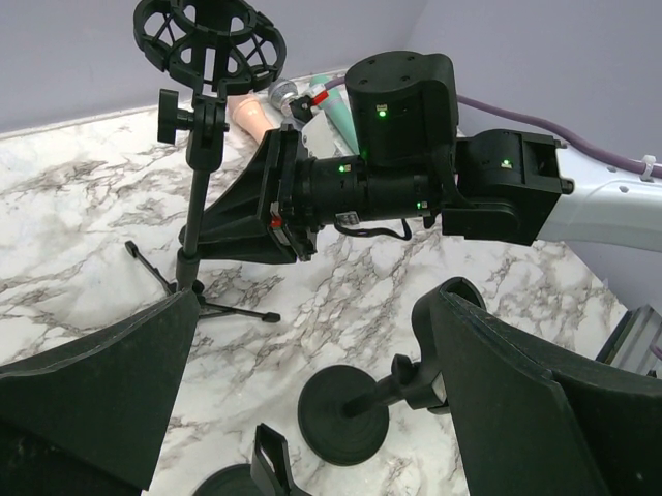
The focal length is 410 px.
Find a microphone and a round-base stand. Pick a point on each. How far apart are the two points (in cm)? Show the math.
Microphone: pixel (244, 107), depth ~ 61.4 cm
Round-base stand: pixel (341, 439), depth ~ 44.3 cm
Gap across the image ~ 45.0 cm
Depth gap = 61.4 - 44.3 = 17.1 cm
Total distance = sqrt(gap across the image**2 + depth gap**2) = sqrt(45.0**2 + 17.1**2) = 48.1 cm
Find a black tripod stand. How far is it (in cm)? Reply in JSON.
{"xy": [219, 67], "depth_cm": 24.5}
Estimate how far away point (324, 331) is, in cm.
51.7
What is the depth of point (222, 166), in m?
0.592
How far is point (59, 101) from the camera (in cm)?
51.8
